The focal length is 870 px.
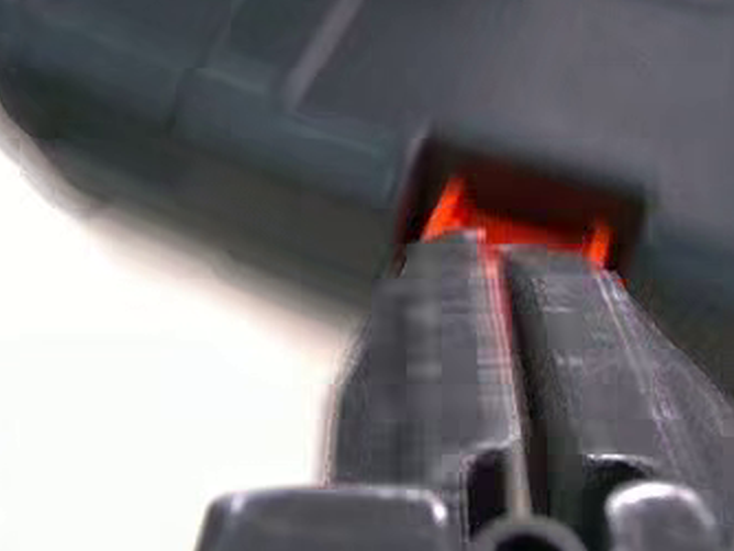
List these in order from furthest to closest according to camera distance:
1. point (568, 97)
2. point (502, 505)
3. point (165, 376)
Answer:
point (165, 376), point (568, 97), point (502, 505)

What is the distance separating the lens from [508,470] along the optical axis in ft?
0.205

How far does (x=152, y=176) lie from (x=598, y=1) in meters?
0.091

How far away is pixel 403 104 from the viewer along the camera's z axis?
0.475ft

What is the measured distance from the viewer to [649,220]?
132 millimetres

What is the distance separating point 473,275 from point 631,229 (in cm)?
6.4

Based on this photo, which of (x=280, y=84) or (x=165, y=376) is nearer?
(x=280, y=84)

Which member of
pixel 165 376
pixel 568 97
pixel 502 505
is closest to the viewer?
pixel 502 505

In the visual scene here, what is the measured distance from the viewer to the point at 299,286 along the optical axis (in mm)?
183

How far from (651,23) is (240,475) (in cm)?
11.4

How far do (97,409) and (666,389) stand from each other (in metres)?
0.139

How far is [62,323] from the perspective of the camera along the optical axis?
193mm

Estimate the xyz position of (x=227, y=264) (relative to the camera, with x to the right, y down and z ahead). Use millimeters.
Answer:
(-30, -3, 197)

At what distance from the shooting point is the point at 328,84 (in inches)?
5.85

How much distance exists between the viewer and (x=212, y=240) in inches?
7.28

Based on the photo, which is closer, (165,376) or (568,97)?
(568,97)

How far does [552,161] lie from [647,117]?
19 mm

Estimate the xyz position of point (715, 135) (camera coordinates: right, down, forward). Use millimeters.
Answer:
(57, -23, 139)

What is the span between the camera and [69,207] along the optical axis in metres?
0.207

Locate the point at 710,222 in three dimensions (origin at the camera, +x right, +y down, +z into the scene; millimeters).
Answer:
(53, -8, 131)

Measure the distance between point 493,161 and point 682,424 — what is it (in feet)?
0.266

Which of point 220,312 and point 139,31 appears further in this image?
point 220,312

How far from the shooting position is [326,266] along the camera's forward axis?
169mm
